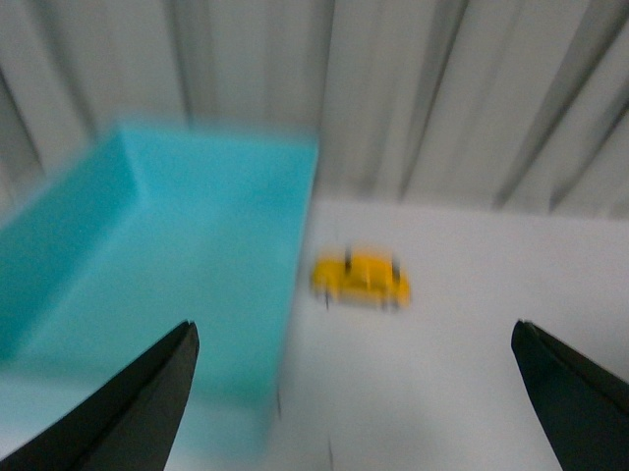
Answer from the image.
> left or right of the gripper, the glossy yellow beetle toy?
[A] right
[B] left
A
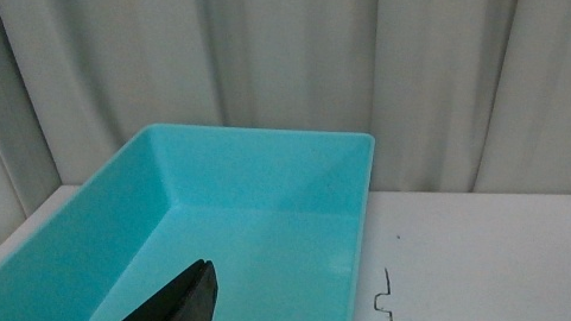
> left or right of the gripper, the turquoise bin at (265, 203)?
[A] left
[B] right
A
